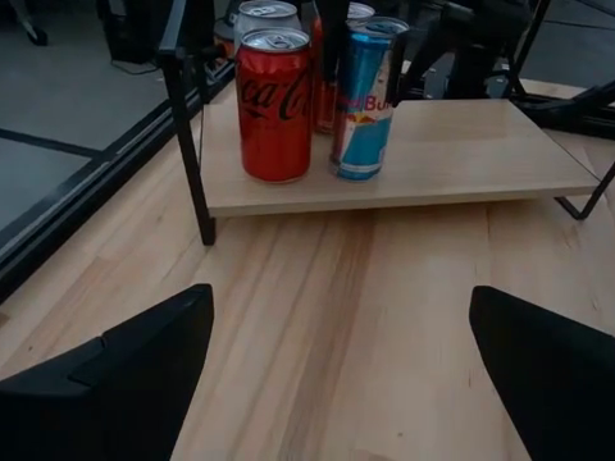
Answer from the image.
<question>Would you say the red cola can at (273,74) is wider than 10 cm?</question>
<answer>No</answer>
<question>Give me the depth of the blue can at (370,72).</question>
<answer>34.3 cm</answer>
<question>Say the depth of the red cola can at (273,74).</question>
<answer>31.4 cm</answer>
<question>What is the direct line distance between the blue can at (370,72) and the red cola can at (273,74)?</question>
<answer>8.4 cm</answer>
